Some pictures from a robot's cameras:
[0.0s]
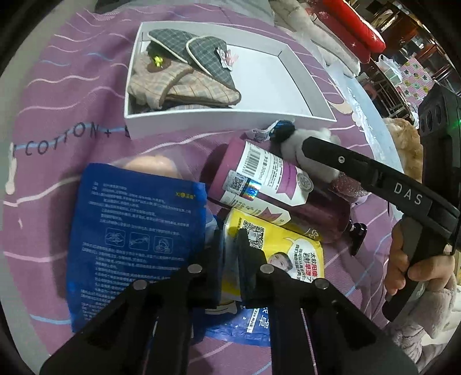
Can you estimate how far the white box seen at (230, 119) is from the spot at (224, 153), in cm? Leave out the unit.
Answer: 3.6
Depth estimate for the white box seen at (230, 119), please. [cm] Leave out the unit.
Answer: 17.4
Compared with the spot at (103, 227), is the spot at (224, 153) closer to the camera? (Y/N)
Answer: N.
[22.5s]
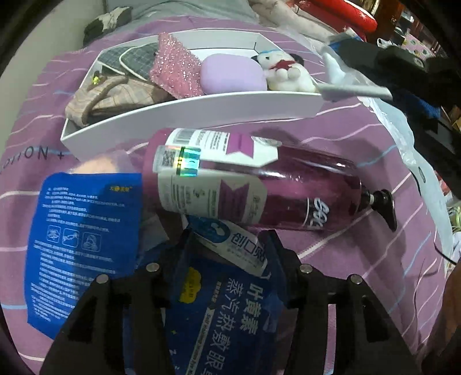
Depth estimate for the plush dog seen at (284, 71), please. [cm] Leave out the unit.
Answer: 13.5
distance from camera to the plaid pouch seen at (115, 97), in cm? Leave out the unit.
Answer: 10.7
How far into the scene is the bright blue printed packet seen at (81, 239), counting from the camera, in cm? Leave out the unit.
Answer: 7.8
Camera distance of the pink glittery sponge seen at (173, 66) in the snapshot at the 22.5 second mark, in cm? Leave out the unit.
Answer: 11.2
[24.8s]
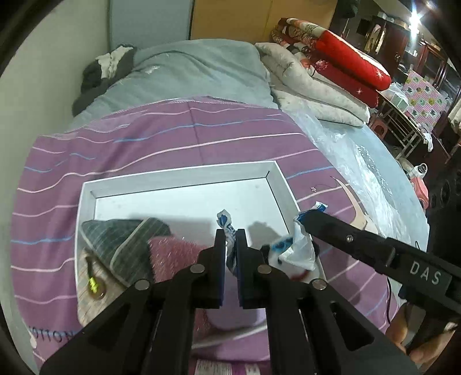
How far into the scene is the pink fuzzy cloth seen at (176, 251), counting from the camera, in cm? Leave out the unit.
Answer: 13.8
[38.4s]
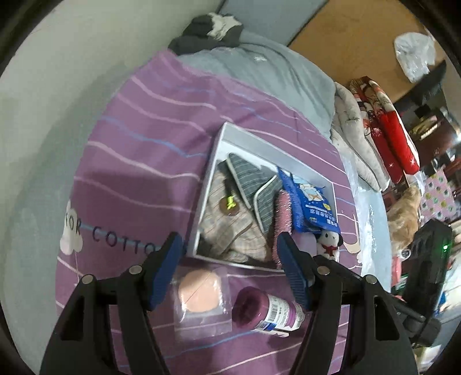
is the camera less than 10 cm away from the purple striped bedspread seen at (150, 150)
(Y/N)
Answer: N.
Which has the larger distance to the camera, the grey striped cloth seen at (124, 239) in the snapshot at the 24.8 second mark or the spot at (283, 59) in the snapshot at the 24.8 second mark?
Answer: spot at (283, 59) in the snapshot at the 24.8 second mark
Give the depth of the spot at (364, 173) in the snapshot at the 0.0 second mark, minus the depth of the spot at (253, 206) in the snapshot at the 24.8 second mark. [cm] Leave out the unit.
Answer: -15.1
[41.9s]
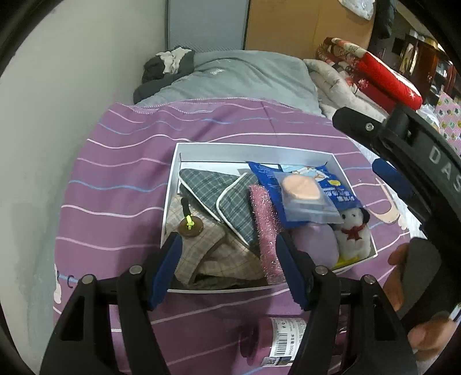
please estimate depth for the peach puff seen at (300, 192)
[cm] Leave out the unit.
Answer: 19.4
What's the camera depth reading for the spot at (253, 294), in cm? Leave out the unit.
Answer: 16.2
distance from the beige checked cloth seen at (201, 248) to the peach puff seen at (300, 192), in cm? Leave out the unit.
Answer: 12.5
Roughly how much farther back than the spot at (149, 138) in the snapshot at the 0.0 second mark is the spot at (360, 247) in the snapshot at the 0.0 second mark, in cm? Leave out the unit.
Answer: 4.1
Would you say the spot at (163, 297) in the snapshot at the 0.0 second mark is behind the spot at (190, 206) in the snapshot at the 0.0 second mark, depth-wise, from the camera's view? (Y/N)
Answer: N.
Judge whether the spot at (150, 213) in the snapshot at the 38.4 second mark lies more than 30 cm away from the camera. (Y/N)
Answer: N.
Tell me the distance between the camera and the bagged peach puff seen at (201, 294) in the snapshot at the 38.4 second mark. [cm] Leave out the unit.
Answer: 16.9
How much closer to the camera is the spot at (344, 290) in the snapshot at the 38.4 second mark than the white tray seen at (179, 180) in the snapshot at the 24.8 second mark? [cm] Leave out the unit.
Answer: 15.9
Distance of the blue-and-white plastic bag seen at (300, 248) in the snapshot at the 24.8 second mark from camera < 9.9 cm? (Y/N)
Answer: N.
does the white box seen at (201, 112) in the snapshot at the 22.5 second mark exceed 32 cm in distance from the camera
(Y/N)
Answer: N.
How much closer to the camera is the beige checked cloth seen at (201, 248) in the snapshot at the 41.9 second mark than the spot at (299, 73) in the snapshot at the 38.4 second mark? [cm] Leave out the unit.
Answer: 41.7
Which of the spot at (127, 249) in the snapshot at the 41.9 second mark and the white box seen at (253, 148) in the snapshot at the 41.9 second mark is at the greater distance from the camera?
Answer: white box seen at (253, 148) in the snapshot at the 41.9 second mark
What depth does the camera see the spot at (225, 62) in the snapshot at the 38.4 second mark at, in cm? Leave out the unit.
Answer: 39.9
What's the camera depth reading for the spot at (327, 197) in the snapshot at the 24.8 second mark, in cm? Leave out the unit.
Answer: 25.8
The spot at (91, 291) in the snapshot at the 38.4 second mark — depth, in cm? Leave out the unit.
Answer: 5.1
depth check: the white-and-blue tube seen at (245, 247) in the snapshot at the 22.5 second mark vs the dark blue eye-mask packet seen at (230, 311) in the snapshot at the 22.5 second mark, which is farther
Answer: white-and-blue tube
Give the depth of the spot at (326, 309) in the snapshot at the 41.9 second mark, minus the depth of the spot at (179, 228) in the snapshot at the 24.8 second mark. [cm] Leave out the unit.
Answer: -15.2
